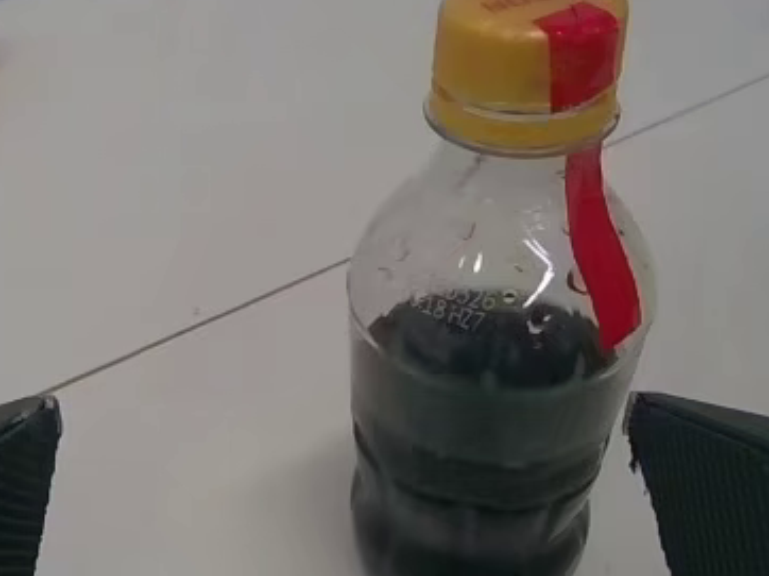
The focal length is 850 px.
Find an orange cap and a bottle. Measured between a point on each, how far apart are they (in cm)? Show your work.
Orange cap: at (527, 37), depth ≈ 12.3 cm
Bottle: at (500, 277), depth ≈ 14.9 cm
Offset in the image plane ≈ 3.3 cm
Depth offset = 14.9 - 12.3 = 2.6 cm
Distance = √(offset in the image plane² + depth offset²) = √(3.3² + 2.6²) = 4.2 cm
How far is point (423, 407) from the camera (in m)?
0.165
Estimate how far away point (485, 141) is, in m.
0.136
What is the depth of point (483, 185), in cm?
14.5
